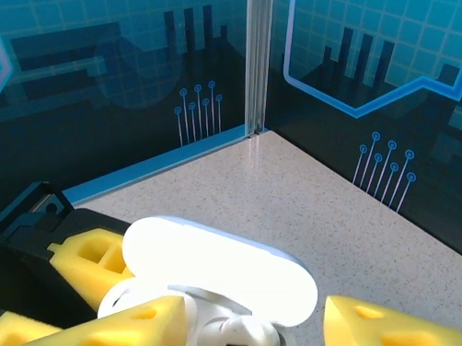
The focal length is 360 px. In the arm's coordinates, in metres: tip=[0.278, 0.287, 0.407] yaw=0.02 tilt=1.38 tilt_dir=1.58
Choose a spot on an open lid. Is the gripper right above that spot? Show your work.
Open lid: at (221, 272)
Spot straight below the gripper: (253, 332)
Offset right in the image ≈ -0.010 m
Offset up in the image ≈ 0.014 m
Image right, in the arm's axes = (cos(yaw), sin(yaw)) = (cos(0.02), sin(0.02)) = (1.000, 0.020)
Image up, in the arm's axes = (-sin(yaw), cos(yaw)) = (-0.020, 1.000)
Move = offset right × image right + offset up × image up = -0.010 × (1.000, 0.020) + 0.014 × (-0.020, 1.000) = (-0.010, 0.014) m
Target = tip + move = (0.278, 0.287) + (-0.010, 0.014) = (0.268, 0.301) m
Length of the move = √((-0.010)² + 0.014²) = 0.017 m
Lined up (within 0.02 m)? 0.017 < 0.02, so yes
